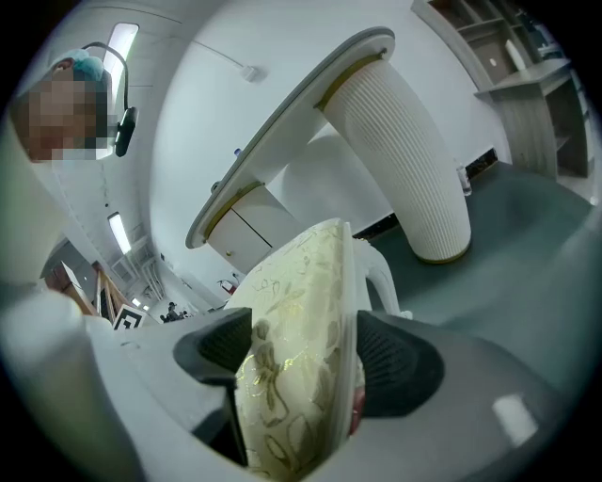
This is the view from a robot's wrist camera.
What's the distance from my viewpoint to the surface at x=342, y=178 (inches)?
around 23.1 inches

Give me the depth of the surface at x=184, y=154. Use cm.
around 66.0 centimetres

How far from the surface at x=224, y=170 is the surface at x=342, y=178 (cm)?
around 62.9 centimetres

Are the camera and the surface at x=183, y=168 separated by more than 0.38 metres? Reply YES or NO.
YES

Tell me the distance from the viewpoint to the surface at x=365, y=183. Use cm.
around 57.4 centimetres

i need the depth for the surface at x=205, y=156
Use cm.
around 65.2 centimetres

